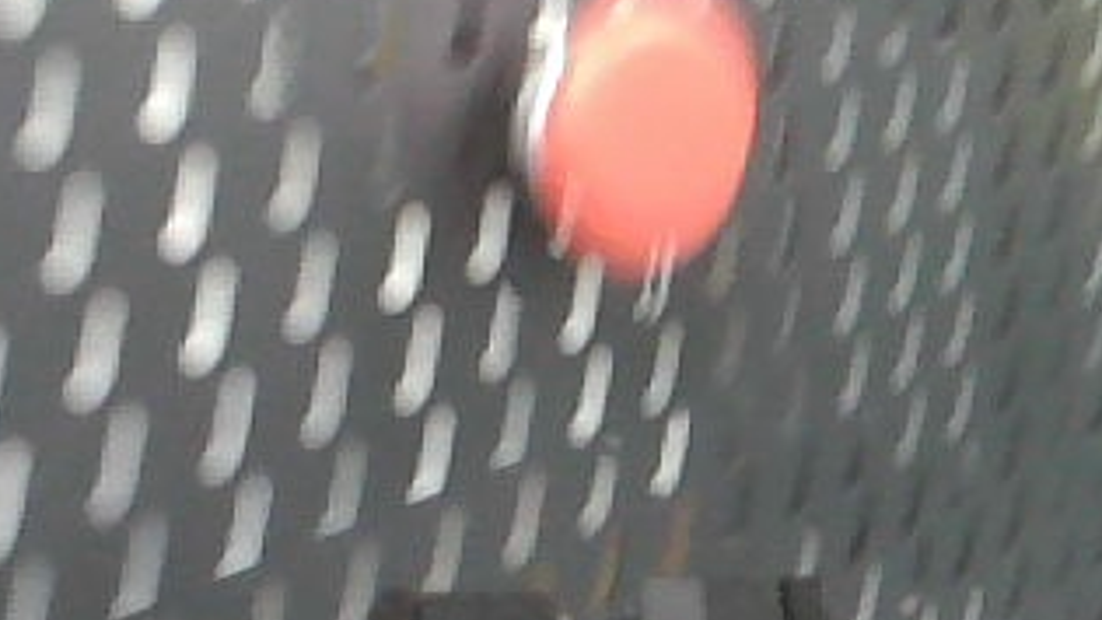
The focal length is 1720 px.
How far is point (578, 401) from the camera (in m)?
0.275
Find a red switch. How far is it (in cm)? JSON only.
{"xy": [638, 110], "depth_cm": 24.0}
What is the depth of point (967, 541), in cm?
34.8
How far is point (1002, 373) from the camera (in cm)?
34.8
